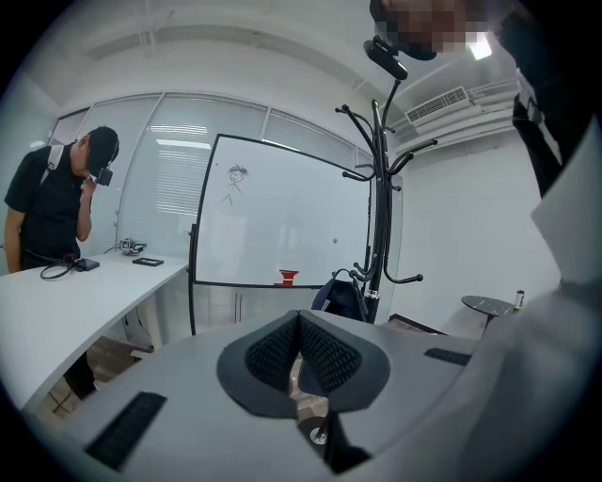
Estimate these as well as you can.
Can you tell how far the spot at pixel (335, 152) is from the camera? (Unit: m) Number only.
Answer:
1.341
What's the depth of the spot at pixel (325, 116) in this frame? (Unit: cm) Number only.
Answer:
127.7
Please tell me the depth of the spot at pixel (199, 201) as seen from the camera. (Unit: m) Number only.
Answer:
0.658
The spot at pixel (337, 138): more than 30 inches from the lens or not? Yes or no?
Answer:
yes
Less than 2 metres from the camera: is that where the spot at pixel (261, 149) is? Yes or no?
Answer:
yes
